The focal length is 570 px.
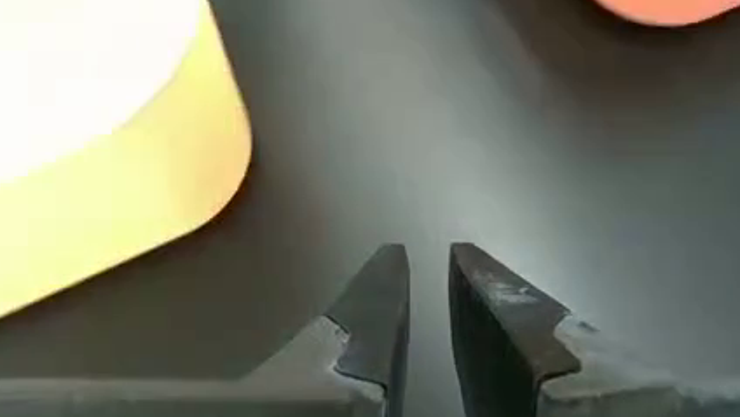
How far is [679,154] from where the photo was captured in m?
0.259

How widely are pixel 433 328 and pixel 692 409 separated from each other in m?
0.212

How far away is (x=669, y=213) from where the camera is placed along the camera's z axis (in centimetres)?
25.1

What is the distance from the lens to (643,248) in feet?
0.810

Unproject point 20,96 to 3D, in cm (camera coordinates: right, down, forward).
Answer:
(-18.9, -6.0, 30.1)

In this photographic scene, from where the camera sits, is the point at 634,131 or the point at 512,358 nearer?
the point at 512,358

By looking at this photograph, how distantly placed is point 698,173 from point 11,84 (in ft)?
1.157

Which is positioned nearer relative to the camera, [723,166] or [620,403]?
[620,403]

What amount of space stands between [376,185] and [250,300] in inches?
3.06

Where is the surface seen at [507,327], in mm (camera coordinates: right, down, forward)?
(17, 15, 72)

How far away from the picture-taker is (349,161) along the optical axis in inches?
10.81

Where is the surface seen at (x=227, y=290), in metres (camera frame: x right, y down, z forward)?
(-0.064, 0.037, 0.260)

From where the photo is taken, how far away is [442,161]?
27.0 centimetres

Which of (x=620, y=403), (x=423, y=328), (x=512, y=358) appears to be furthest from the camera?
(x=423, y=328)

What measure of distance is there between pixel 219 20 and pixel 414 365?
21.1 centimetres

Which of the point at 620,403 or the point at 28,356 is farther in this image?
the point at 28,356

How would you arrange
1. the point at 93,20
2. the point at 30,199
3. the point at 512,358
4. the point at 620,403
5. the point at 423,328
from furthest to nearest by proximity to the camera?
1. the point at 93,20
2. the point at 423,328
3. the point at 30,199
4. the point at 512,358
5. the point at 620,403

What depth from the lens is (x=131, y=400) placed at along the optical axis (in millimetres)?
37

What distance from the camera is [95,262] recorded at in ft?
0.804

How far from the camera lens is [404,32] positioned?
29.6 centimetres

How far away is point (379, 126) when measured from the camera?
279 millimetres

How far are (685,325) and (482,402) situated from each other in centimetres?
18.9

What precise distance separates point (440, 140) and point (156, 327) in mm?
157
